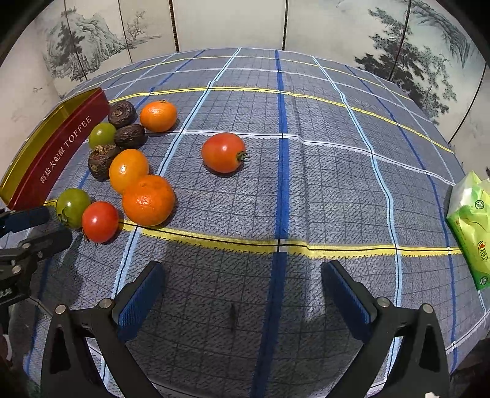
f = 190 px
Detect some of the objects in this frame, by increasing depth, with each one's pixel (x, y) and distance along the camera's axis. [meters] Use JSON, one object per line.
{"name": "red tomato", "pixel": [100, 220], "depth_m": 0.107}
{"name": "red tomato", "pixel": [223, 153], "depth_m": 0.132}
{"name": "dark brown dried fruit", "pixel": [100, 159], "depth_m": 0.140}
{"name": "green tomato", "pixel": [103, 133], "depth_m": 0.152}
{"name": "dark brown dried fruit", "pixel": [132, 136], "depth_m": 0.157}
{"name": "dark brown dried fruit", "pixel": [122, 113], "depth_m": 0.184}

